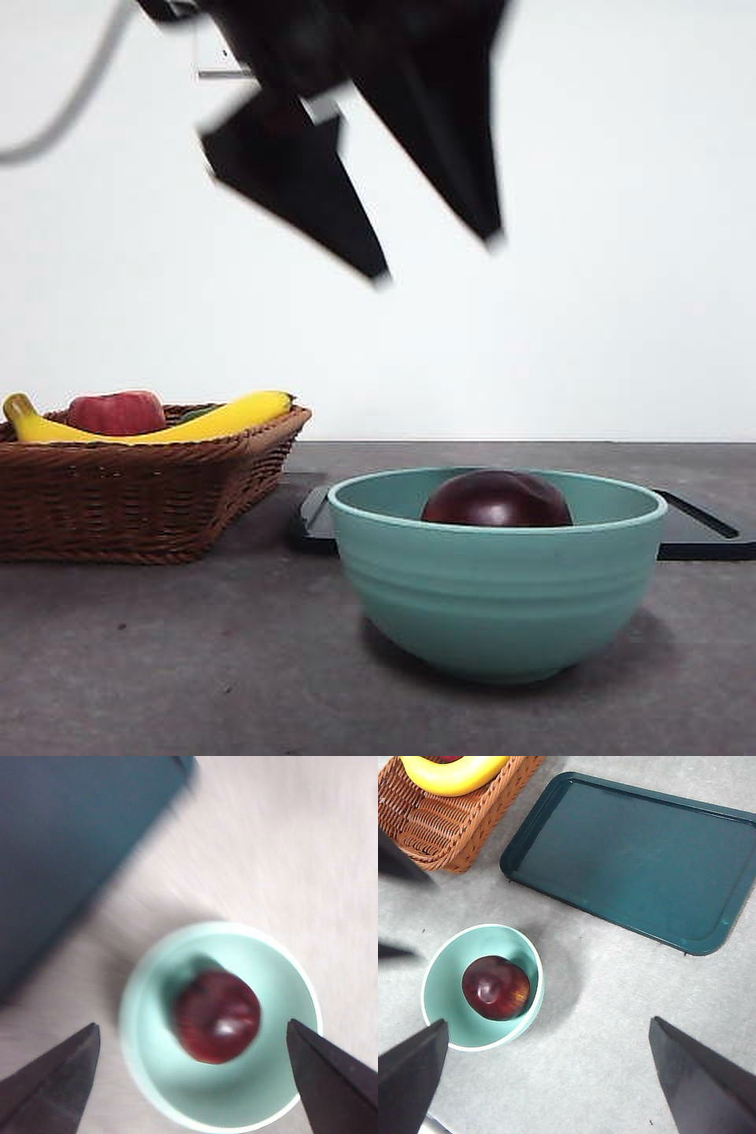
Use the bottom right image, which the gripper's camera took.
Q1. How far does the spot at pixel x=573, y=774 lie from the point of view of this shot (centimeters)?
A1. The depth is 45.3 centimeters.

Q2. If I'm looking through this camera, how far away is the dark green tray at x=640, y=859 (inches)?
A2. Around 15.3 inches.

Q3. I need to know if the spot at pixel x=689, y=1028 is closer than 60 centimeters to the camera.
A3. yes

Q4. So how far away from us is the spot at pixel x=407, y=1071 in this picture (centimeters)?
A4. The depth is 9.1 centimeters.

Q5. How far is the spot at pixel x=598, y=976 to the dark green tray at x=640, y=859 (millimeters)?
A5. It comes to 137 millimeters.

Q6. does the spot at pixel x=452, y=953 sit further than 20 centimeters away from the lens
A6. yes

